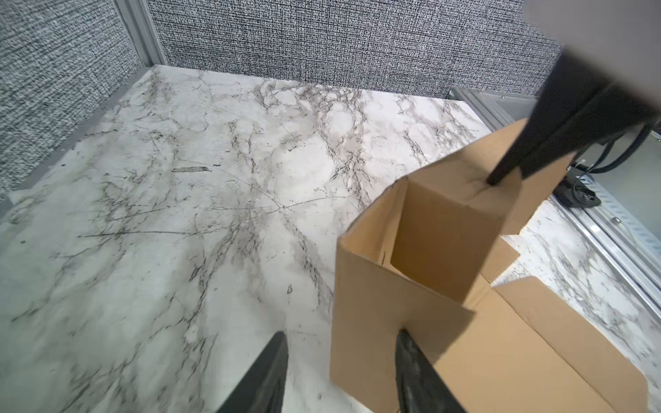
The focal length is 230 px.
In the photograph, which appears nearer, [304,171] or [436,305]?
[436,305]

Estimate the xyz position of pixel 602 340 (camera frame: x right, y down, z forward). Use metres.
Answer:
(0.269, 0.124, 0.234)

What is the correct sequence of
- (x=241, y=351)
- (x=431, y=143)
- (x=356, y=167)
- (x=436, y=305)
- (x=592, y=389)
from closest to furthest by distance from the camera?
1. (x=436, y=305)
2. (x=241, y=351)
3. (x=592, y=389)
4. (x=356, y=167)
5. (x=431, y=143)

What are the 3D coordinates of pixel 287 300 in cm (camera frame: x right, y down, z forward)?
(-4.6, 7.7, 21.0)

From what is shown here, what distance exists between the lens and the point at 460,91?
61.0cm

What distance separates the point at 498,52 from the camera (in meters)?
0.581

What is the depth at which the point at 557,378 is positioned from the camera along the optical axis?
0.676 ft

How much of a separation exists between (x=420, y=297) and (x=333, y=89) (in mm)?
497

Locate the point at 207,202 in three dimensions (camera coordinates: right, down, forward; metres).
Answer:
(-0.148, -0.008, 0.261)

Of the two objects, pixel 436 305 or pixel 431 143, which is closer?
pixel 436 305

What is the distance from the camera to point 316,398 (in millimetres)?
171

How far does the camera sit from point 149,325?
0.593 feet

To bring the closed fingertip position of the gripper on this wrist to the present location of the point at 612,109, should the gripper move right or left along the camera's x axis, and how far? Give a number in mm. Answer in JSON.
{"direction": "right", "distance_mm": 92}

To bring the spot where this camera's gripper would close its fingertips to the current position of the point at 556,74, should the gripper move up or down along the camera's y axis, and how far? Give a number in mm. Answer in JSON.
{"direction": "up", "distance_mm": 98}

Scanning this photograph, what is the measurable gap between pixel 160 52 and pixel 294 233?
505 mm

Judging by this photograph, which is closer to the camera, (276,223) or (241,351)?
(241,351)

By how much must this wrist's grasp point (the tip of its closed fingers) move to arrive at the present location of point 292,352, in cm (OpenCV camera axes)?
(-3.7, 5.7, 9.1)

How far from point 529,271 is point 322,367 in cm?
26.9

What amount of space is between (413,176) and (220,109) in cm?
37.0

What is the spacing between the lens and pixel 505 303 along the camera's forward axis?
247 millimetres

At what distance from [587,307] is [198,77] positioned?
0.662 metres

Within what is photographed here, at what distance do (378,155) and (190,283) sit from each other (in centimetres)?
29.8

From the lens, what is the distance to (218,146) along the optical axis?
32.2 cm

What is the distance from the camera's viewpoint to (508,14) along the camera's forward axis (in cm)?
52.7

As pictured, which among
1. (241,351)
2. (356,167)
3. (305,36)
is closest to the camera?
(241,351)

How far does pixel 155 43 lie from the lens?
45.9cm

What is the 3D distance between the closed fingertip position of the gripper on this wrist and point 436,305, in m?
0.043
